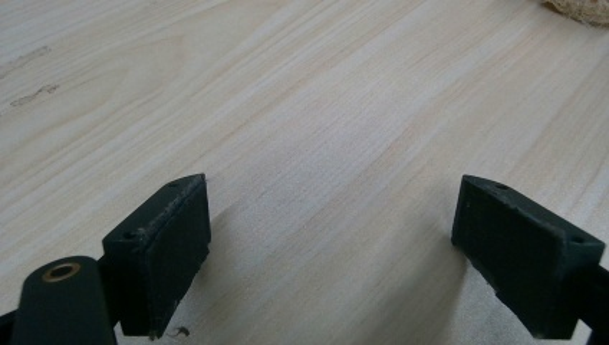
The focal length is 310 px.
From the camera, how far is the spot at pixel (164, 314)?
About 6.6 centimetres

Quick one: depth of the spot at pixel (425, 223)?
About 10.7 centimetres

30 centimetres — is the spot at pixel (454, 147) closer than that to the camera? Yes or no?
Yes

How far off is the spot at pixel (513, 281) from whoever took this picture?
About 7.1 centimetres

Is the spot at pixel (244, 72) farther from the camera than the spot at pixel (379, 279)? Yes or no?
Yes

